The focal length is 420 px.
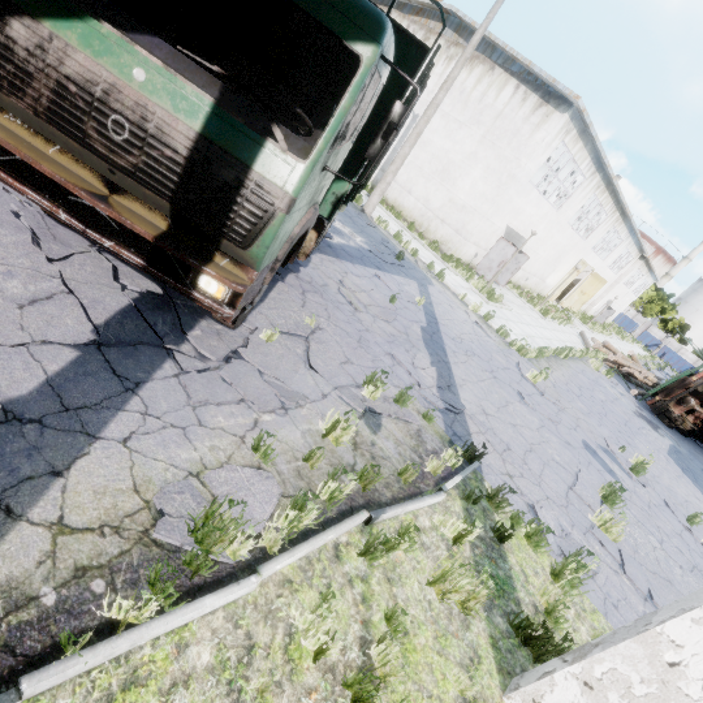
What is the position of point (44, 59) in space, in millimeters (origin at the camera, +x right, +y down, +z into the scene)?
(-2346, -2220, 3199)

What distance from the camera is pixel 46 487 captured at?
279 cm

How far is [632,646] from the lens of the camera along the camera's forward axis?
10.1 ft

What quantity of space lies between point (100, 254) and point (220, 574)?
431cm

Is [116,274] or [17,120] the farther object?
[116,274]

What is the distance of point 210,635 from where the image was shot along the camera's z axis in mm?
2670

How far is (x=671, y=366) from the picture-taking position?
2815 inches

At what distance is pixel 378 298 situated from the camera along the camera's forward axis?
34.2 feet

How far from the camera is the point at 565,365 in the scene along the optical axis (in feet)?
60.3

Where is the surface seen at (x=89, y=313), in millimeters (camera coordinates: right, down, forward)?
(-2781, -400, 4295)

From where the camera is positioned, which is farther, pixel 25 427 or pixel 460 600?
pixel 460 600

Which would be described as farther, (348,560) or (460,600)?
(460,600)

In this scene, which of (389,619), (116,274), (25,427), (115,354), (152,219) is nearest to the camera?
(25,427)

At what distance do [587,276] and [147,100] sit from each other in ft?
139

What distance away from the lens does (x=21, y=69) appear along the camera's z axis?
3.25 metres

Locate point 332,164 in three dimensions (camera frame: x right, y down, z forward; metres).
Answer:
(-0.21, -1.95, 4.50)

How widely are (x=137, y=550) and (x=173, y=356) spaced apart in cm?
227

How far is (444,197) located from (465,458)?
60.9 feet

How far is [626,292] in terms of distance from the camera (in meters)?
53.6

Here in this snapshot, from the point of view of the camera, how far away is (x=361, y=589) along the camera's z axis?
366 centimetres

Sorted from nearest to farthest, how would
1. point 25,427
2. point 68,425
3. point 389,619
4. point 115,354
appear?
1. point 25,427
2. point 68,425
3. point 389,619
4. point 115,354

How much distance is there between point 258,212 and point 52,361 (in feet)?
7.49

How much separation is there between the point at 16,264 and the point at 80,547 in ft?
10.4
